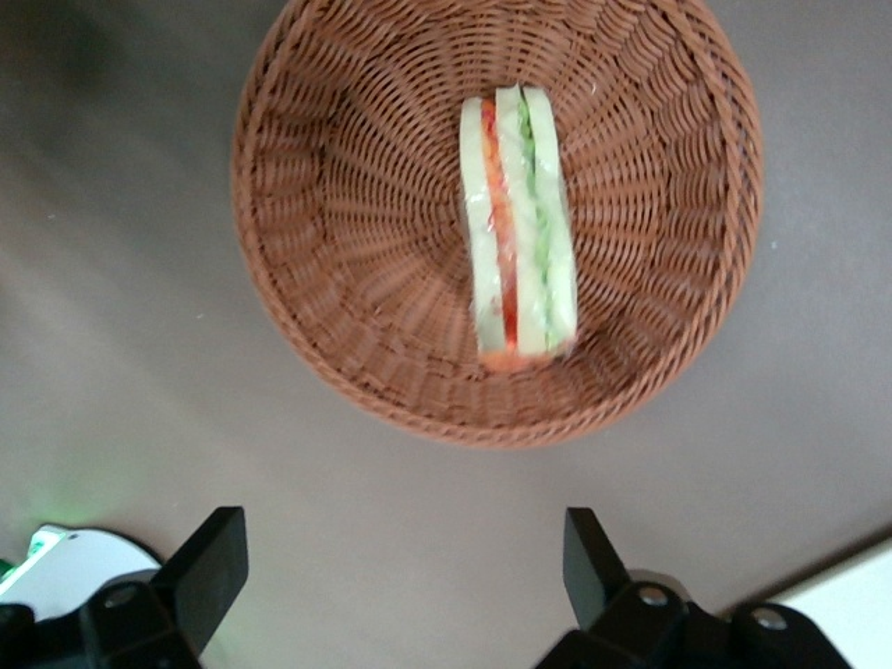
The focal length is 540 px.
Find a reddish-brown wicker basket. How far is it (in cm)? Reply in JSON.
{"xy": [350, 209], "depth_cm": 35.8}
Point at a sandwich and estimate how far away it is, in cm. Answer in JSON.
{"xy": [516, 230], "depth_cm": 26.0}
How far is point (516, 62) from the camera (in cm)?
30.1
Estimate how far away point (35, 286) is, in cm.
44.4
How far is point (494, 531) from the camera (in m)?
0.458
